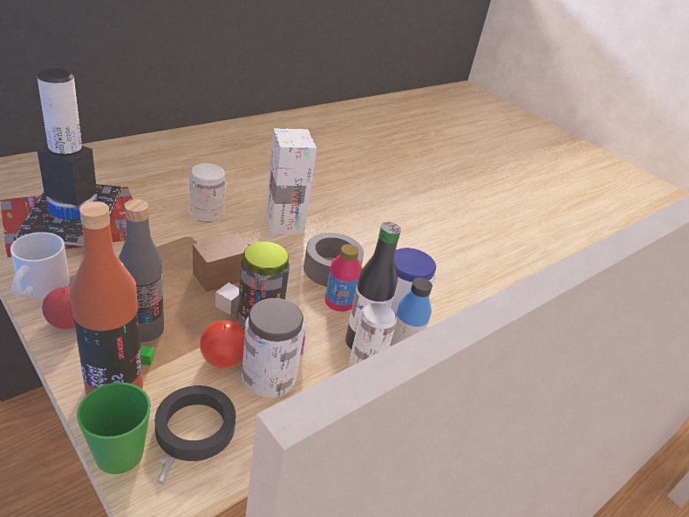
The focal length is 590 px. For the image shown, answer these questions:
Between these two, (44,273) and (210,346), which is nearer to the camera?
(210,346)

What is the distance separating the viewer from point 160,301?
2.909 ft

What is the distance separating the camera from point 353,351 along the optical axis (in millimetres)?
879

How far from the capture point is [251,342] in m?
0.80

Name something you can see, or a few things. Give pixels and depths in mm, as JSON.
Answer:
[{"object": "can", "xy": [372, 331], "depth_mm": 831}, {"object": "jar", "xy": [207, 193], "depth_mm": 1135}, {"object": "block", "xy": [146, 355], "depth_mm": 863}]

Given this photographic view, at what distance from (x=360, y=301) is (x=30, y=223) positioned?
612 millimetres

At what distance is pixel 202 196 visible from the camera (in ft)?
3.74

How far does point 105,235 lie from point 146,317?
24.4 cm

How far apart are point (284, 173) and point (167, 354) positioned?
401 mm

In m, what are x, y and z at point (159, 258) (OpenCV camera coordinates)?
(-0.266, 0.000, 0.846)

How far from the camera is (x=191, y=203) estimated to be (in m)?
1.16

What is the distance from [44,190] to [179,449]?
574 mm

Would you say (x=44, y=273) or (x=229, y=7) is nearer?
(x=44, y=273)

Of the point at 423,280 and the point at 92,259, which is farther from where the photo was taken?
the point at 423,280

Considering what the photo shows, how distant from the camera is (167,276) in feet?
3.40

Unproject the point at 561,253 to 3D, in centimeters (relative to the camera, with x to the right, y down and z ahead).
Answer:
(47.8, -1.2, 130.1)

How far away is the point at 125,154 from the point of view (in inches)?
52.81

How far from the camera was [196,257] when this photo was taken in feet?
3.33
